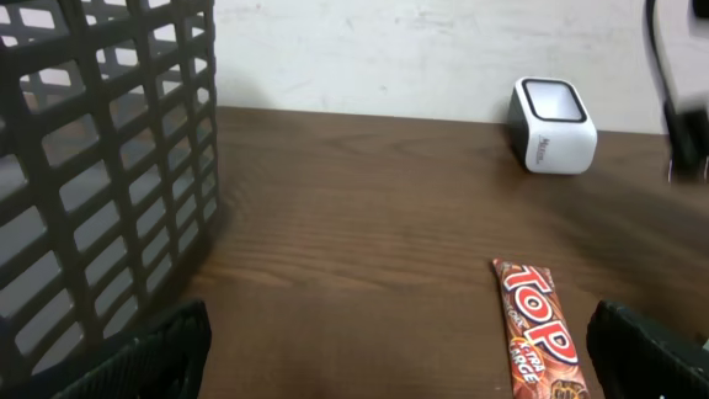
To face the candy bar head-on, the hand should translate 10 cm to the right and 15 cm down.
In the pointing direction, the distance still to close between the jaws and the candy bar is 12 cm.
